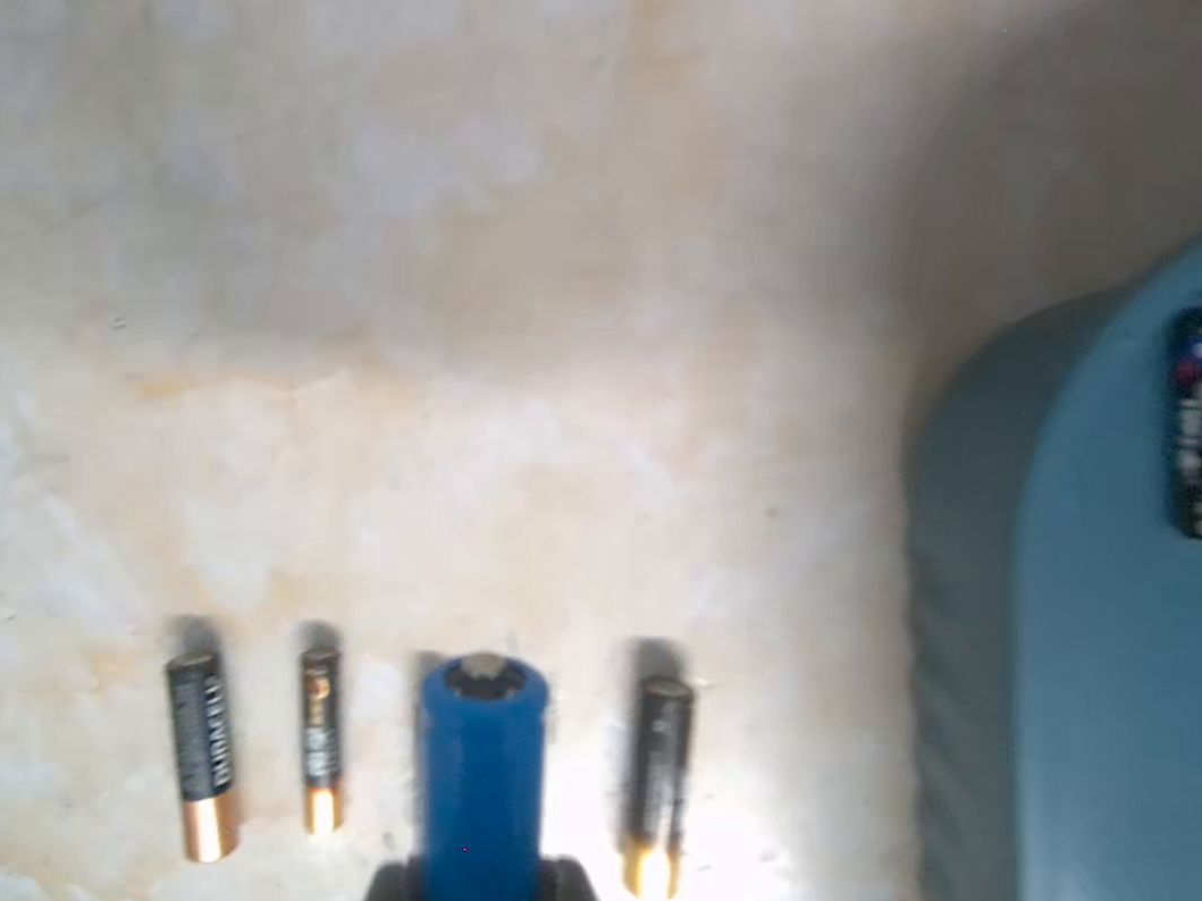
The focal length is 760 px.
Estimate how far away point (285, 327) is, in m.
0.191
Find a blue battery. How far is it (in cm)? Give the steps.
Pixel: (484, 697)
Edges: (422, 882), (536, 886)
Span in the image = √((536 − 422)² + (886 − 882)²) = 114 px
Actual span ≈ 1.2 cm
Distance from the camera = focal length × actual span / span in the image = 760 × 1.2 / 114 = 8.0 cm
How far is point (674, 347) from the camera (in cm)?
18.3
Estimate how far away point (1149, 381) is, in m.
0.172
